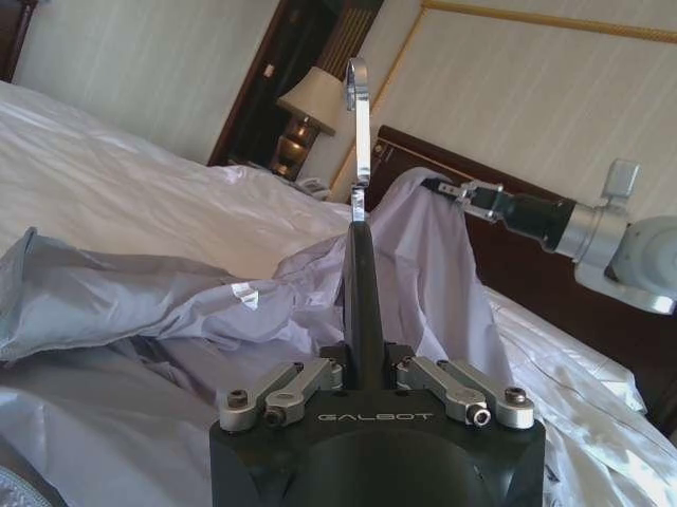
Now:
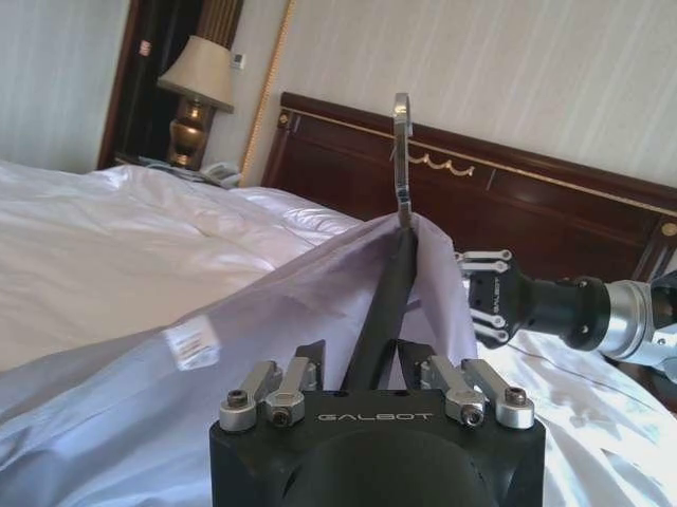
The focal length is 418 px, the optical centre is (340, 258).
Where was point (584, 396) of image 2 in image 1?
[602, 424]
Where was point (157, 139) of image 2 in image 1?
[263, 149]
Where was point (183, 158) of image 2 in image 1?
[283, 169]
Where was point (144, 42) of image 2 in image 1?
[269, 66]
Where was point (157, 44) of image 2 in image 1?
[279, 69]
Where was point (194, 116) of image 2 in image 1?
[300, 134]
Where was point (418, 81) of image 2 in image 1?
[509, 133]
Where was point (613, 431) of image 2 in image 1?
[621, 454]
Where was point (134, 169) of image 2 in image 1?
[248, 170]
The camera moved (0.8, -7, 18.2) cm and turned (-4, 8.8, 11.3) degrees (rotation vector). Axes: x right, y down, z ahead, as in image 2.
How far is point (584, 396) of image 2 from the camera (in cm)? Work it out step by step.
Match in image 1: (602, 424)
Lens distortion: small
With the camera's turn undone = (602, 424) rotated by (4, -8.8, -11.3) degrees = (537, 337)
Parallax in y = 337 − 396 = -59 px
Pixels from centre = 337 − 258 = 79 px
Depth = (focal length × move down − pixels from centre × move ahead) ÷ parallax = (418 × (-7) − 79 × 18.2) ÷ (-59) = (-2926 − 1437.8) ÷ (-59) = -4363.8 ÷ (-59) = 74.0 cm
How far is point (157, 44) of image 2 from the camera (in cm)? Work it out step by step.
Match in image 1: (279, 69)
Lens distortion: small
With the camera's turn undone = (279, 69) rotated by (4, -8.8, -11.3) degrees = (166, 47)
Parallax in x = 166 − 157 = 9 px, too small to triangulate
Estimated depth ≈ 324.0 cm
